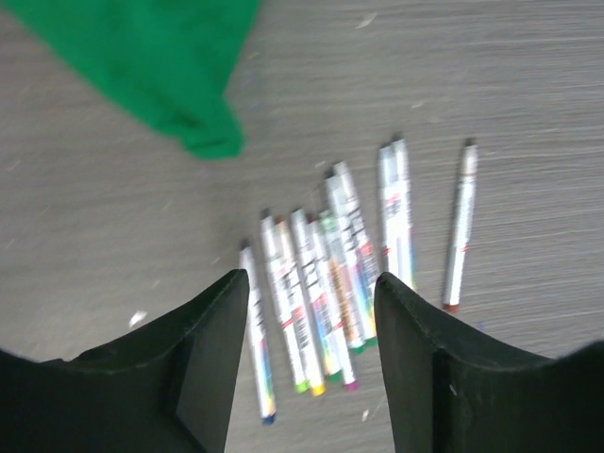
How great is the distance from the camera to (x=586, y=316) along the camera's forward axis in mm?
327

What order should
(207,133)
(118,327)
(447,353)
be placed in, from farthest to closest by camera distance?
(118,327), (207,133), (447,353)

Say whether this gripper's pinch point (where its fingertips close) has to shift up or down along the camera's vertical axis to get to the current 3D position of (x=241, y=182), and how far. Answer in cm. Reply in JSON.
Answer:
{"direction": "up", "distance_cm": 5.1}

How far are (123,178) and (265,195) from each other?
0.324 feet

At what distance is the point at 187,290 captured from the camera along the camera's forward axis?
0.965 ft

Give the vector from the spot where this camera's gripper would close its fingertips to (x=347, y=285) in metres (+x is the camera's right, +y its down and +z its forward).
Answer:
(0.031, 0.023, 0.147)

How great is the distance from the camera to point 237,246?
0.973 feet

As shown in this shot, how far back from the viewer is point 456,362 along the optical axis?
6.4cm

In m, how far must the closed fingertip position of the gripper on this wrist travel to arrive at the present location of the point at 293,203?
0.155

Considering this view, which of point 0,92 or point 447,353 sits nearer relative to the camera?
point 447,353

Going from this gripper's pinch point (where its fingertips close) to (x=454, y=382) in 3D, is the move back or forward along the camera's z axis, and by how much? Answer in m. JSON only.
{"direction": "back", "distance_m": 0.086}

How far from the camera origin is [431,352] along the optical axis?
0.075m

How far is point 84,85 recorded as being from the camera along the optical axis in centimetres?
28.2

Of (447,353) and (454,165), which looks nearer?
(447,353)

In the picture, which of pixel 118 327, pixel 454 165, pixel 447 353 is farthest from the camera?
pixel 454 165

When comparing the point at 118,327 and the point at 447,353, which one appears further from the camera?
the point at 118,327

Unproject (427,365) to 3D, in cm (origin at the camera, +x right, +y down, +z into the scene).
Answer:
(2.4, 2.7, 7.8)

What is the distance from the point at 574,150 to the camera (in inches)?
12.65

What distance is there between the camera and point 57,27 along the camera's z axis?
263 mm

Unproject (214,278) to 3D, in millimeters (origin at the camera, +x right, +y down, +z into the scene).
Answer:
(-62, 38, 296)

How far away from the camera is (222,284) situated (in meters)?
0.126

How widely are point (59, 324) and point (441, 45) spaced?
0.342m

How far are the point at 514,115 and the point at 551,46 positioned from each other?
0.064 m

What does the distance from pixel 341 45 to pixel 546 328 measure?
277mm

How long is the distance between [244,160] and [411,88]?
13.7 cm

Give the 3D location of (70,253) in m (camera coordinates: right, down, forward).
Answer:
(-0.159, 0.019, 0.285)

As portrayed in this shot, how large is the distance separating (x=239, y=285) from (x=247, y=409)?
0.676ft
